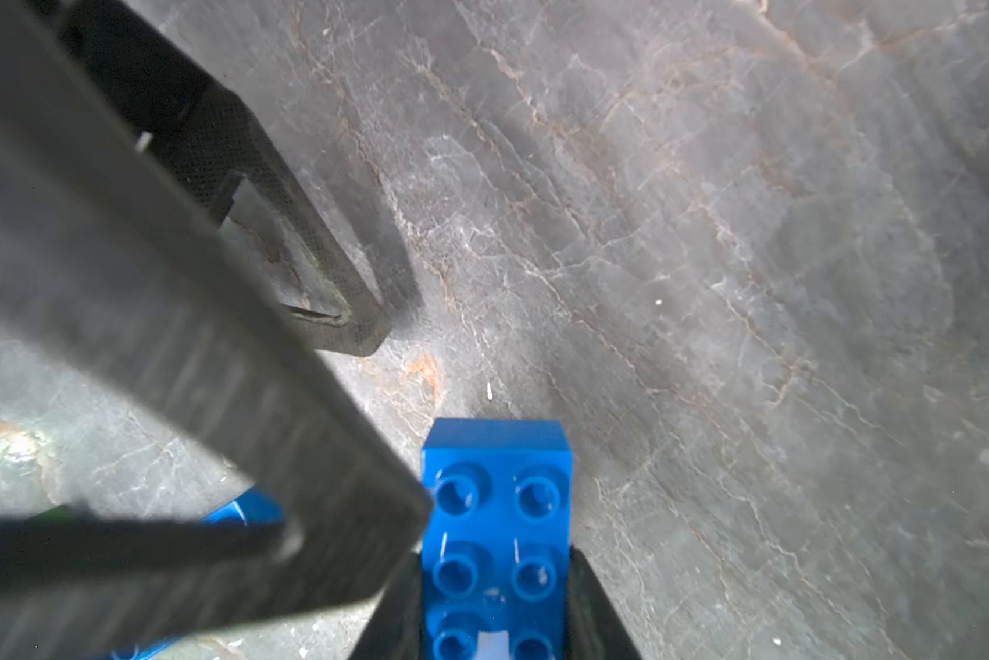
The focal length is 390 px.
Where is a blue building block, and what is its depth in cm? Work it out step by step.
Position in the image: (497, 469)
Edge pixels: (421, 558), (568, 559)
Apparent size = √((568 - 421)² + (559 - 558)²) = 147 px
True size ≈ 3.1 cm
Depth = focal length · true size / apparent size = 390 · 3.1 / 147 = 8.2 cm
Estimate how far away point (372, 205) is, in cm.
14.6
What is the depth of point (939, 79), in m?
0.144
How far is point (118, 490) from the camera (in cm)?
15.3
